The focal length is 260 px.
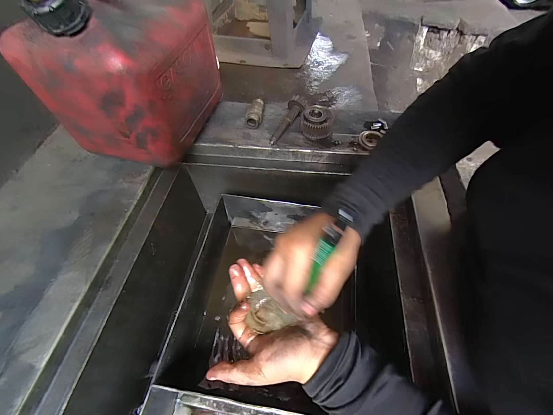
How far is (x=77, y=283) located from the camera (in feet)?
1.140

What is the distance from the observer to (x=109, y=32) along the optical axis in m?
0.310

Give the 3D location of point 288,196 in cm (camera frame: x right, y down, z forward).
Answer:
(2.5, -2.5, 57.1)

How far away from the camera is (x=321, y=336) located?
0.266 meters

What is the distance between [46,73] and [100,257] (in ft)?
0.804

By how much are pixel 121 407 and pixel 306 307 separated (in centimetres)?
36.0

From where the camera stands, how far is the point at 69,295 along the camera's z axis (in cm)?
34.0

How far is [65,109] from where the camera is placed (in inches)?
14.67

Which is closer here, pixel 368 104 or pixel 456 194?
pixel 456 194

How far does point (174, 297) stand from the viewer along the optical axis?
528mm

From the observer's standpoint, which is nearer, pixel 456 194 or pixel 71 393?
pixel 71 393

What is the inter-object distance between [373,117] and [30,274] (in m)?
0.613

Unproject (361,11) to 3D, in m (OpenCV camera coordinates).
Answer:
(0.378, -0.865, 1.166)

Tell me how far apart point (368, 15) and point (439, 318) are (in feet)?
4.312

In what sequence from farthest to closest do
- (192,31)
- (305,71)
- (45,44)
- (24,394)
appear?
1. (305,71)
2. (192,31)
3. (45,44)
4. (24,394)

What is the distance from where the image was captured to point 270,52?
3.025ft

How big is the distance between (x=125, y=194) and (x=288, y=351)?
1.164ft

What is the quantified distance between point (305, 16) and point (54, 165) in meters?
1.006

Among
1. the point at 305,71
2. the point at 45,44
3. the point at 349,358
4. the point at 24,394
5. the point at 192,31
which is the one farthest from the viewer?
the point at 305,71

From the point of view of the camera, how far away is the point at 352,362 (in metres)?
0.245

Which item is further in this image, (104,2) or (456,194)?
(456,194)

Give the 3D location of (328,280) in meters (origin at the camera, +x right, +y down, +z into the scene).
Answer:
(0.049, 0.069, 0.248)

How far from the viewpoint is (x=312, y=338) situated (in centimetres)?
26.2
